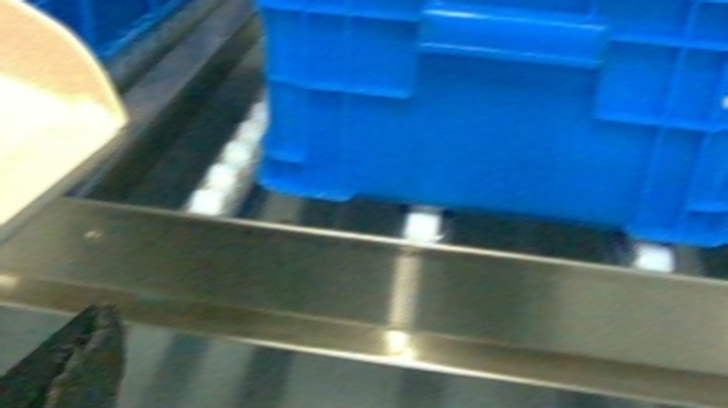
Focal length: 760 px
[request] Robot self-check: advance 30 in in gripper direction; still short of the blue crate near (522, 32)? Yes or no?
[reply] no
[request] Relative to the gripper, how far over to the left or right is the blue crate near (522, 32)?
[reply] 3.0 in right
